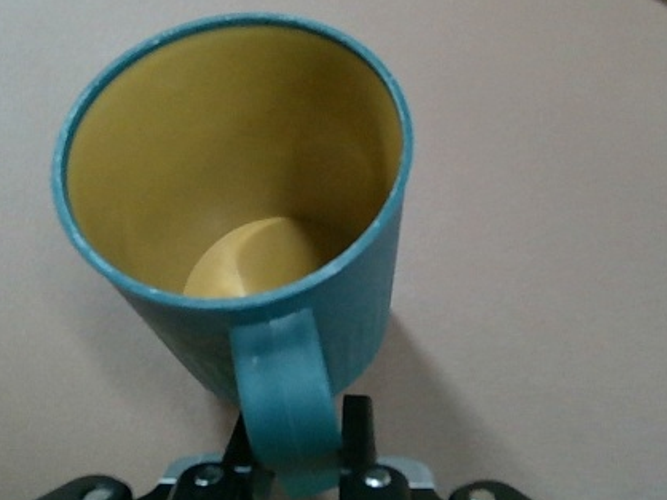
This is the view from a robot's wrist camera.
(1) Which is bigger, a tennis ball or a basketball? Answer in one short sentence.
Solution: A basketball is bigger than a tennis ball.
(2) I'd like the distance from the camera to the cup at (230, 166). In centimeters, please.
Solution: 20 cm
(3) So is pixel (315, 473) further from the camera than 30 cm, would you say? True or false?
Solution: False
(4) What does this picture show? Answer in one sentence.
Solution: A blue mug with a yellow inside sits on a plain pale surface, with its handle between the black fingers of a gripper.
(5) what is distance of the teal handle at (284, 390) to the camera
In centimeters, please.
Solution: 12 cm
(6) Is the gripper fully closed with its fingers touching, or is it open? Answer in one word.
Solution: Open
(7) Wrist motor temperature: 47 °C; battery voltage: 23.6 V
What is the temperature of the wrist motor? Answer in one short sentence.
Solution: The wrist motor is at 47 °C.
